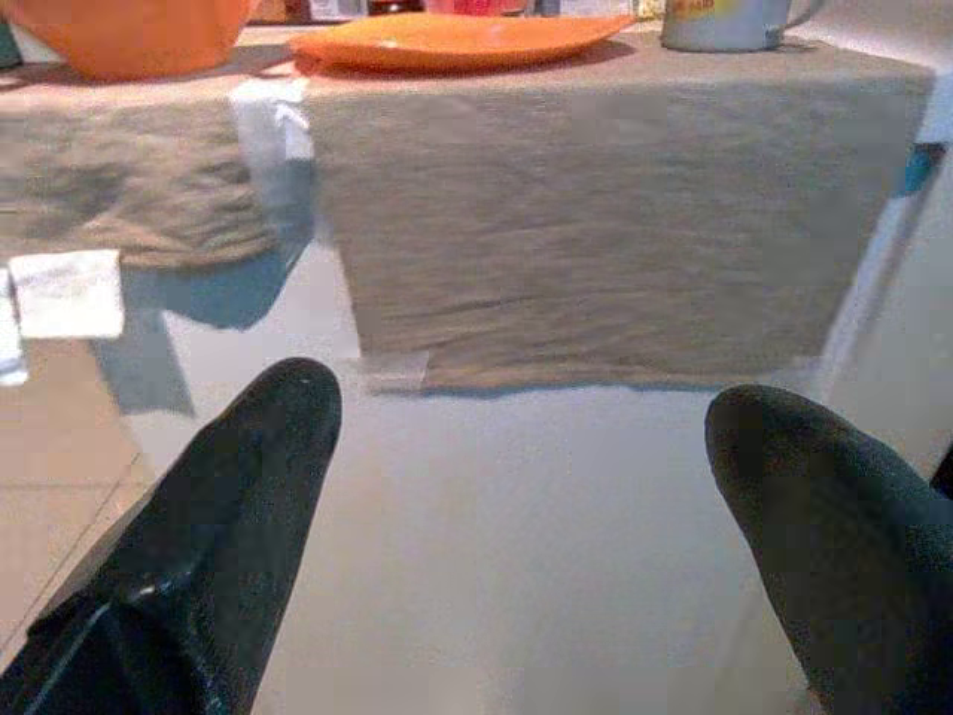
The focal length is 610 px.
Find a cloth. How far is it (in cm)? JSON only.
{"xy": [636, 212], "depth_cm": 33.8}
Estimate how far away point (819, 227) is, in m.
0.346
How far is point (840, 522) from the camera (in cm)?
7.1
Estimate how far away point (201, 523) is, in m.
0.062
